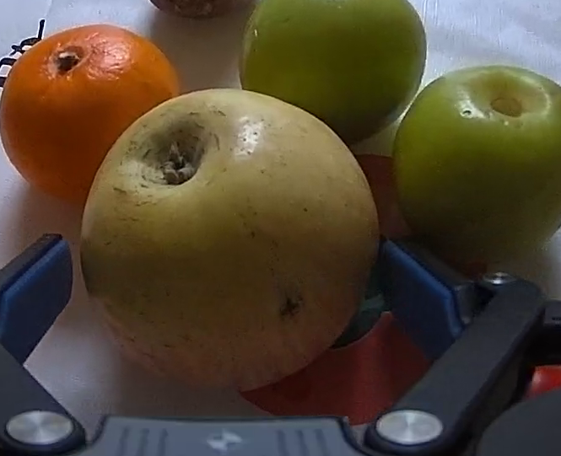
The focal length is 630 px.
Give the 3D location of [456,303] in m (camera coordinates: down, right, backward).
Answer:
(0.013, 0.029, -0.100)

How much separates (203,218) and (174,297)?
0.051 feet

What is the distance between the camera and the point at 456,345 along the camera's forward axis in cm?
8.2

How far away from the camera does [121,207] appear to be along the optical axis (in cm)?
11.5

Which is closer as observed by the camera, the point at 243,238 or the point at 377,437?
the point at 377,437

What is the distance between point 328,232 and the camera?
0.116 m

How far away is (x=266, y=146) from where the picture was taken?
0.377 feet

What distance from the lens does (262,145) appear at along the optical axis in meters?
0.115

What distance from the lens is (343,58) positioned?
165mm

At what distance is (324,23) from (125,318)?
9.6 cm

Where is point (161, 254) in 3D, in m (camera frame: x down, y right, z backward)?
(0.005, -0.021, -0.111)

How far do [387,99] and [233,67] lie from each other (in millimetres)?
68

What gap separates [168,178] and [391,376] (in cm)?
8.3

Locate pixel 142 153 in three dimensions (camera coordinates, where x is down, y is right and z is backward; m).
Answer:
(-0.014, -0.027, -0.122)

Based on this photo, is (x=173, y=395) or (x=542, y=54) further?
(x=542, y=54)

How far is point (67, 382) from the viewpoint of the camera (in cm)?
16.8

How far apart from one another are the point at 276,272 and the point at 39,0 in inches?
8.05

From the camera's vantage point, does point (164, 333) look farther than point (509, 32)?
No

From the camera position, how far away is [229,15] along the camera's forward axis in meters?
0.229

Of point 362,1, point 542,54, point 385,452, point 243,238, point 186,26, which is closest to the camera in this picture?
point 385,452

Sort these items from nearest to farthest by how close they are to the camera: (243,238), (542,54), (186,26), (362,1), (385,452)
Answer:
(385,452) < (243,238) < (362,1) < (542,54) < (186,26)

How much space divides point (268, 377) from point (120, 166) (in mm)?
52

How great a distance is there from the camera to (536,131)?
0.141 meters
